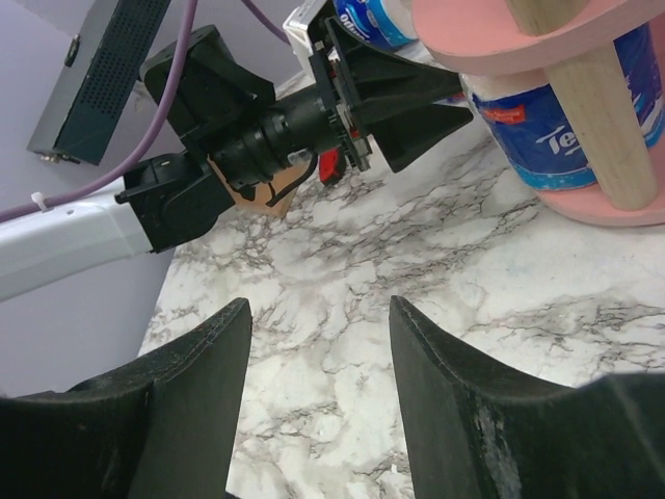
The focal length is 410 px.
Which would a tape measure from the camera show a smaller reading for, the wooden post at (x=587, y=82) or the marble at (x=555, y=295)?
the wooden post
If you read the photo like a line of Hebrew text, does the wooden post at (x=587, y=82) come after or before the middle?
before
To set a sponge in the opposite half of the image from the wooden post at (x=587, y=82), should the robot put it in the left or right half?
left
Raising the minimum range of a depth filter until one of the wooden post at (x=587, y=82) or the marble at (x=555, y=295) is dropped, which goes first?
the wooden post
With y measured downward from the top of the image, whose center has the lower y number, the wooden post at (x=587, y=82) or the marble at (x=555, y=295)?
the wooden post
